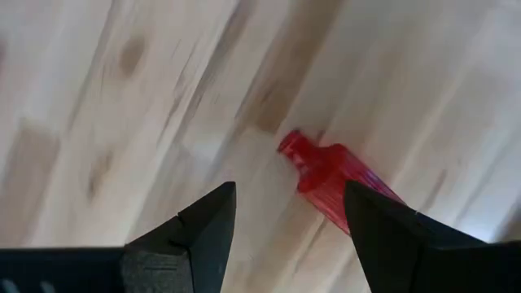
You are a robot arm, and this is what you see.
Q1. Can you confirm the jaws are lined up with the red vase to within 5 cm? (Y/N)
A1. N.

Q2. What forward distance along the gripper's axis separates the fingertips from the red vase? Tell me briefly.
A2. Something like 12.1 cm.

